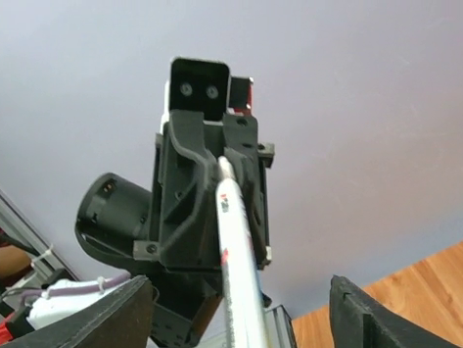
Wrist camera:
> Guess how far the marker @ (241, 274) is from the lens. Measure in inches. A rough figure will do.
5
